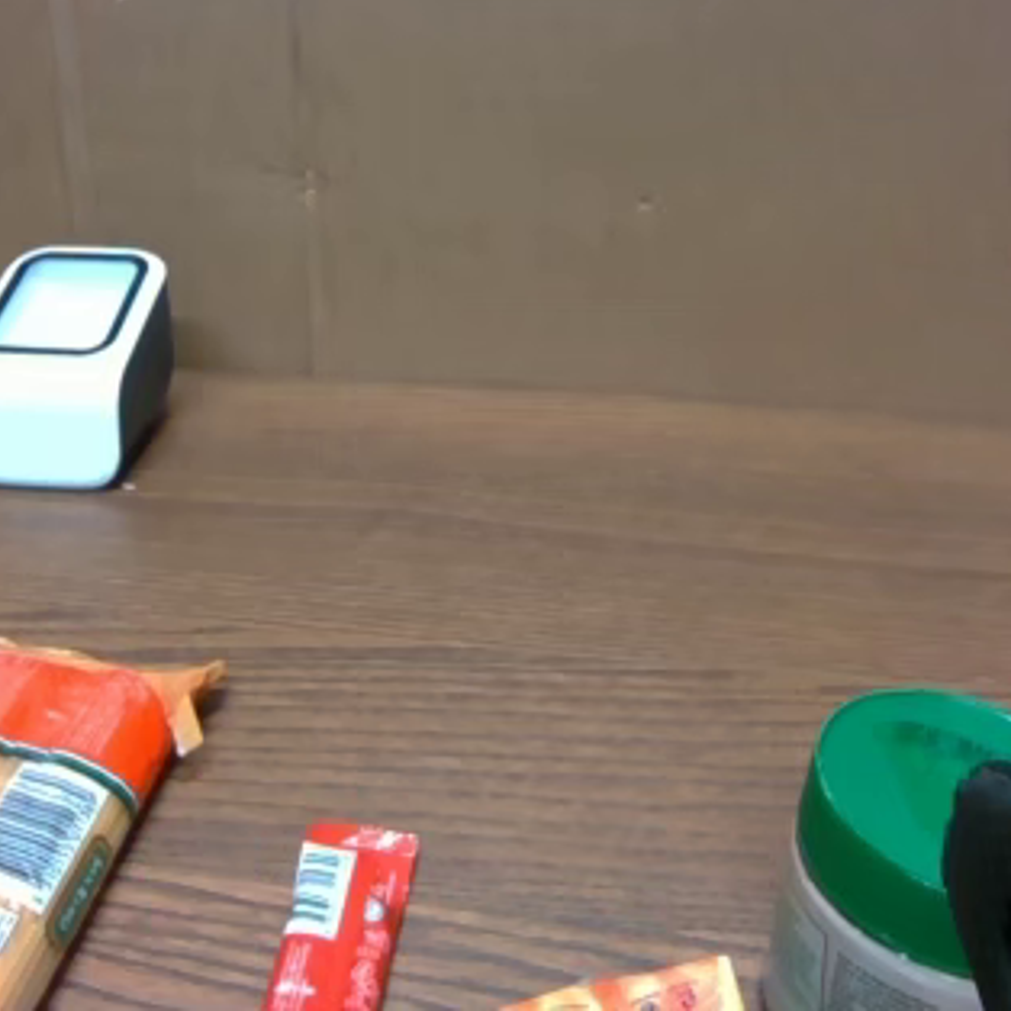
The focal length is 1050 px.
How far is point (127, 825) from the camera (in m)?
0.314
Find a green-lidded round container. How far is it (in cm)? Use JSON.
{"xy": [906, 738], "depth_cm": 24.2}
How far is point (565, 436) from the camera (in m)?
0.574
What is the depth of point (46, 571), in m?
0.454
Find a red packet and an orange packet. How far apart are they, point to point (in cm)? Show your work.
Red packet: at (355, 864), depth ≈ 30.3 cm
Orange packet: at (56, 726), depth ≈ 32.0 cm
Gap across the image ≈ 10.0 cm
Depth gap = 32.0 - 30.3 = 1.7 cm
Distance = sqrt(gap across the image^2 + depth gap^2) = sqrt(10.0^2 + 1.7^2) = 10.1 cm
